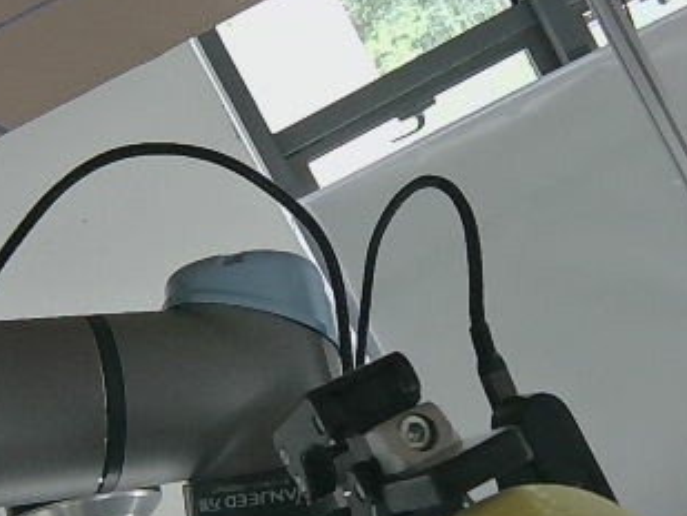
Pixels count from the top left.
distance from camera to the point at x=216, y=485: 0.443 m.
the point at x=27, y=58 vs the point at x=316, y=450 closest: The point at x=316, y=450.
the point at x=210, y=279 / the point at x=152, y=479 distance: 0.096 m.
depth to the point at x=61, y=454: 0.420 m.
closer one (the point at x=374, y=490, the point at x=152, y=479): The point at x=374, y=490.
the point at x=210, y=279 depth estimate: 0.489 m.
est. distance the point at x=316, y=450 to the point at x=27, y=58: 0.897 m.
